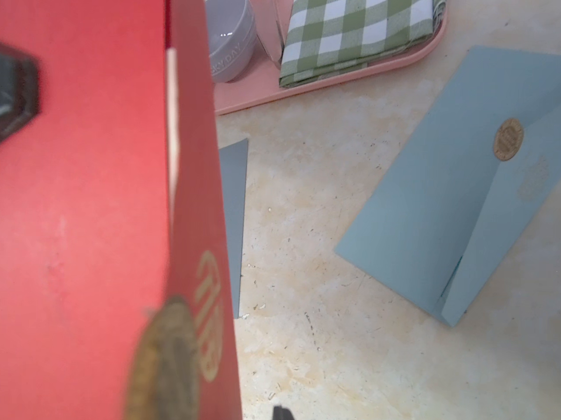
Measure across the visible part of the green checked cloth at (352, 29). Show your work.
Physical span: about 16.6 cm
Edge pixels: (289, 29), (436, 29)
Span in pixels = 436 - 289 = 147 px
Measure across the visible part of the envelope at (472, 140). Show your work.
Physical span: about 11.2 cm
Edge pixels: (430, 110), (547, 193)
Span in pixels = sqrt((547 - 430)^2 + (193 - 110)^2) = 143 px
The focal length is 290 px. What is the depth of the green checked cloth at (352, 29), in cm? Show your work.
Depth = focal length * physical span / span in pixels = 290 * 16.6 / 147 = 32.7 cm
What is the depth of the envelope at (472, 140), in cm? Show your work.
Depth = focal length * physical span / span in pixels = 290 * 11.2 / 143 = 22.7 cm
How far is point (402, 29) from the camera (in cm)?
29.1
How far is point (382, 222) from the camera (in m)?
0.264
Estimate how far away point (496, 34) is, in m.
0.262
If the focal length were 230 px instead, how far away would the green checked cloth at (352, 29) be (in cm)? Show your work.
Depth = focal length * physical span / span in pixels = 230 * 16.6 / 147 = 26.0 cm
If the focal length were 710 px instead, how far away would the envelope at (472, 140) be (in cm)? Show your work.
Depth = focal length * physical span / span in pixels = 710 * 11.2 / 143 = 55.6 cm
